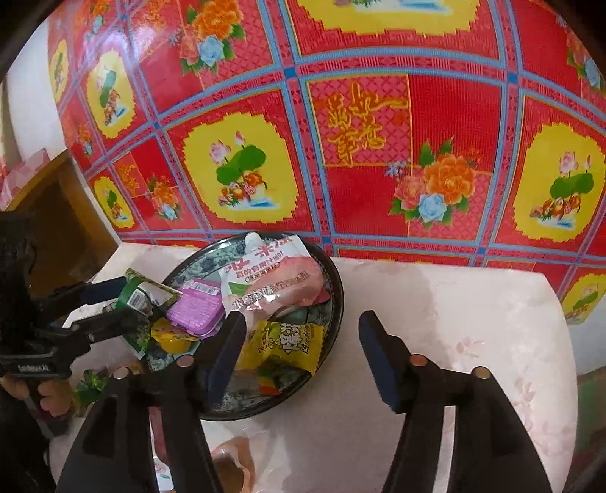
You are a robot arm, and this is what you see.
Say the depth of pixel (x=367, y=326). 10.1 cm
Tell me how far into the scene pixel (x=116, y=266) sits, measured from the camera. 28.7 cm
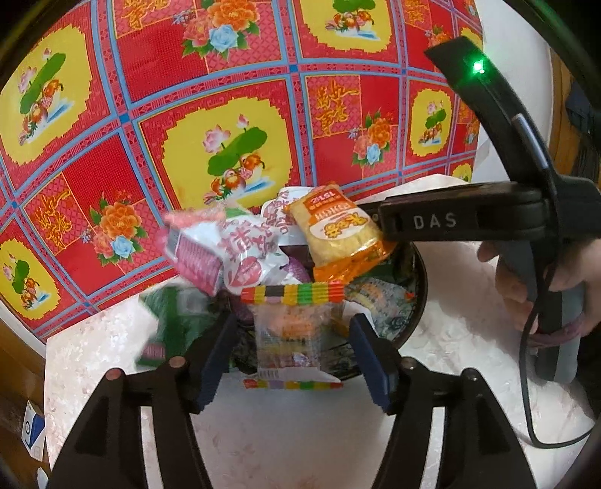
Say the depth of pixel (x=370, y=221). 12.0 cm
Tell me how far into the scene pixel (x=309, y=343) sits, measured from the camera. 9.5 cm
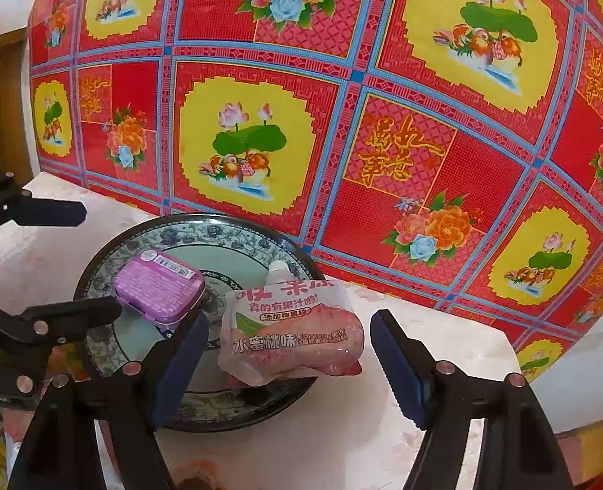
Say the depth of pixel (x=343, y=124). 16.7 cm
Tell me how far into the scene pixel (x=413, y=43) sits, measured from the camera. 12.2 cm
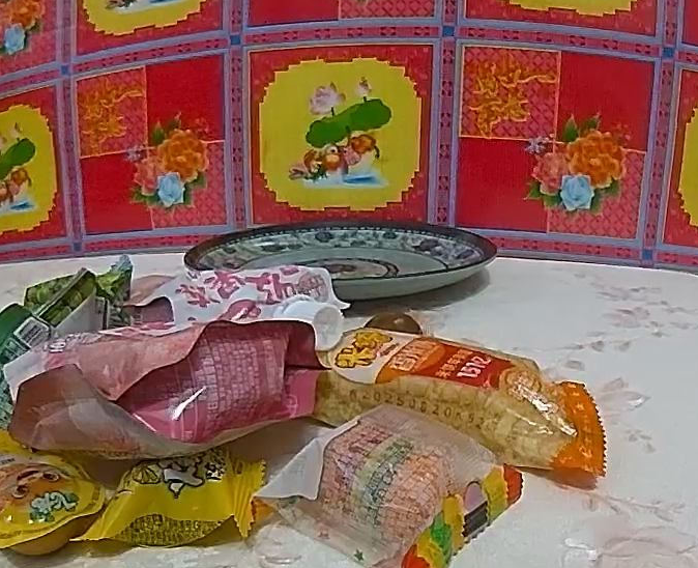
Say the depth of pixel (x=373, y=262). 38.4 cm
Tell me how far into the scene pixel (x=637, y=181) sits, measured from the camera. 40.5 cm
